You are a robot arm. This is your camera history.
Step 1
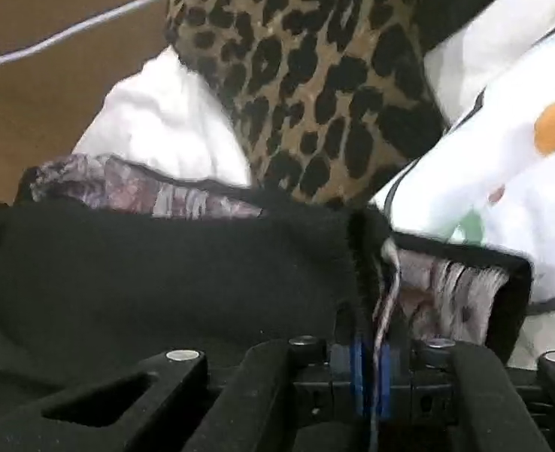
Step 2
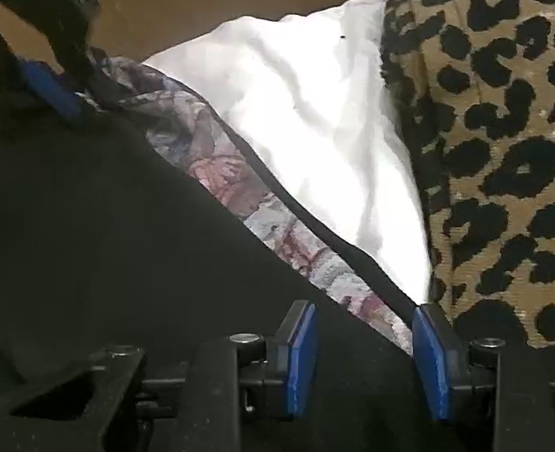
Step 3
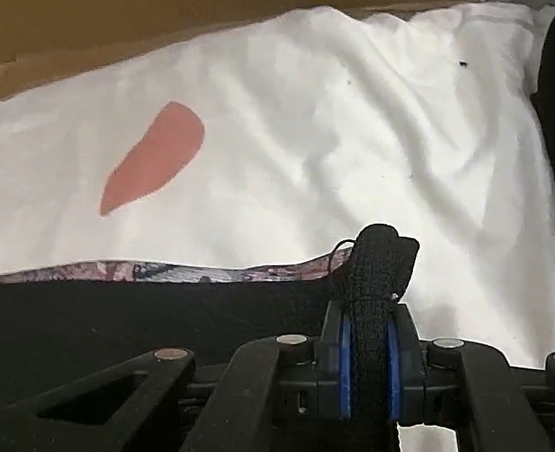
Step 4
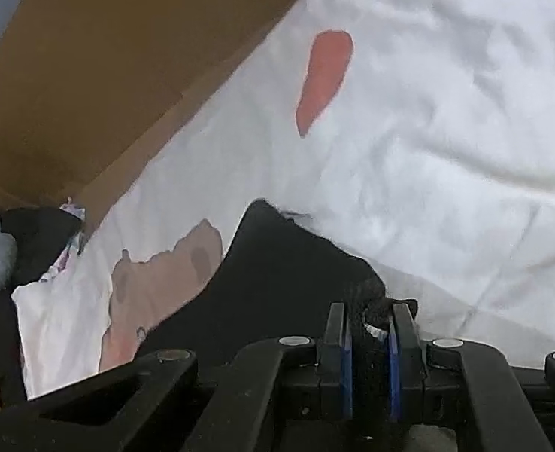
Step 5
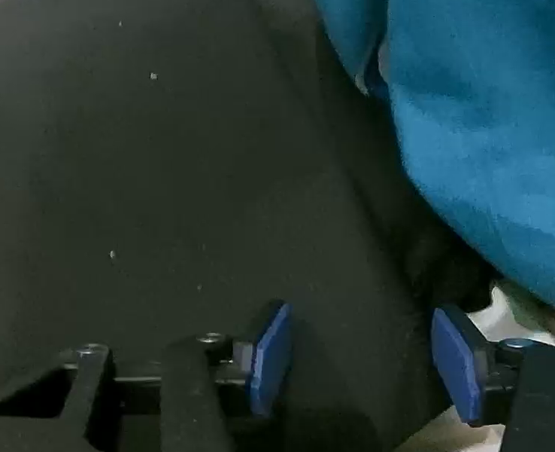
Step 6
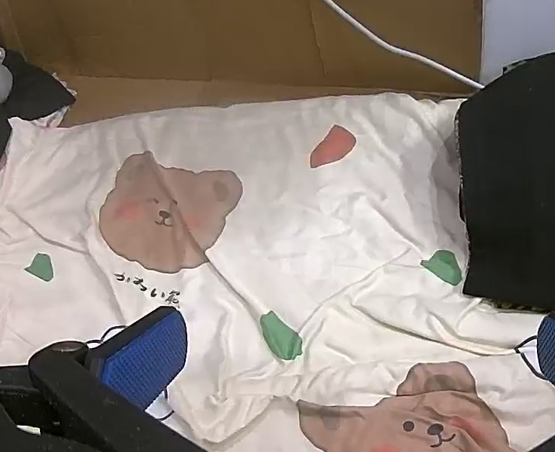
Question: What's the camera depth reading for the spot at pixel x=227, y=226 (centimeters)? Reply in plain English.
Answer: The depth is 72.1 cm.

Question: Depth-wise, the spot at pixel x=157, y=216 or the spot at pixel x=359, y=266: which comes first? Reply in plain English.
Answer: Going with the spot at pixel x=359, y=266.

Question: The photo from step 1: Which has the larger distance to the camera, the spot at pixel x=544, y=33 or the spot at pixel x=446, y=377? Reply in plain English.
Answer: That's the spot at pixel x=544, y=33.

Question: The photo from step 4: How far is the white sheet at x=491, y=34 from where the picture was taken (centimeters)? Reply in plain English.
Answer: Depth: 24.7 cm.

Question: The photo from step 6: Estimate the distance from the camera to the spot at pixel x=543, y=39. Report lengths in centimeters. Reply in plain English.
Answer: Looks like 68.1 cm.

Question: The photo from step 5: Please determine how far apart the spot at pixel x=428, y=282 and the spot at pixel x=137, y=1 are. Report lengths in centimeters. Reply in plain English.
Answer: roughly 18.8 cm

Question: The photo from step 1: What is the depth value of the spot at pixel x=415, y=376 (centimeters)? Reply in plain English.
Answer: Approximately 9.3 cm.

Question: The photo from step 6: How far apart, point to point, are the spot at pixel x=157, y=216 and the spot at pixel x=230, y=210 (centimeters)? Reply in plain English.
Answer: It comes to 10.6 cm.

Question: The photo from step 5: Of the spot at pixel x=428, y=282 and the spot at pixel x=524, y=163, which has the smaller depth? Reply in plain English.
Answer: The spot at pixel x=524, y=163 is closer.

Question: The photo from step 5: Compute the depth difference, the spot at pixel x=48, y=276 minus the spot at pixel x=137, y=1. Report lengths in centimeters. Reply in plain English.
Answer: Just about -5.8 cm.

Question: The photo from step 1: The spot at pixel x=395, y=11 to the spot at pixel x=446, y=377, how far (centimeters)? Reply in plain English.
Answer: Roughly 16.4 cm in a straight line.

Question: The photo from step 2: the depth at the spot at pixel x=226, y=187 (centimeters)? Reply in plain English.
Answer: Approximately 28.5 cm.

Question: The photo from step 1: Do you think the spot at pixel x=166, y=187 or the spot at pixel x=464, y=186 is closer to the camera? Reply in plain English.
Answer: The spot at pixel x=464, y=186 is closer.

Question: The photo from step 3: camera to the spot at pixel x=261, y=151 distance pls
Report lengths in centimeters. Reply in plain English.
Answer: I'd estimate 28.3 cm.

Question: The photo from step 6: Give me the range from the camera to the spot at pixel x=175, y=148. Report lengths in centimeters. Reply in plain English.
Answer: The camera is 82.8 cm from the spot at pixel x=175, y=148.

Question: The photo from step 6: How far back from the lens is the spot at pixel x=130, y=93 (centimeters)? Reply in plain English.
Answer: Its depth is about 95.8 cm.

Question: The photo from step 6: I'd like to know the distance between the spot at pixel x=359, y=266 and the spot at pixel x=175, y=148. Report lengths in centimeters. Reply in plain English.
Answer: Just about 34.7 cm.

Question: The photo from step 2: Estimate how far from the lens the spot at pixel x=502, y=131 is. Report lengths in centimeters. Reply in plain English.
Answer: It's about 18.9 cm away.

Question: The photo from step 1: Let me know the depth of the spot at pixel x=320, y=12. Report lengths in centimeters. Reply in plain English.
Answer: Estimated at 24.2 cm.

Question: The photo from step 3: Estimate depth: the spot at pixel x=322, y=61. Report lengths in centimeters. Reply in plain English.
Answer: Approximately 28.7 cm.

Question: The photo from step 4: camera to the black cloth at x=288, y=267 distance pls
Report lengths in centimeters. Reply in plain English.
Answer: The black cloth at x=288, y=267 sits about 28.4 cm away.

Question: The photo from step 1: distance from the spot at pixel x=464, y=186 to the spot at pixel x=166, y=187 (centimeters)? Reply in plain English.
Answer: The distance is about 21.3 cm.

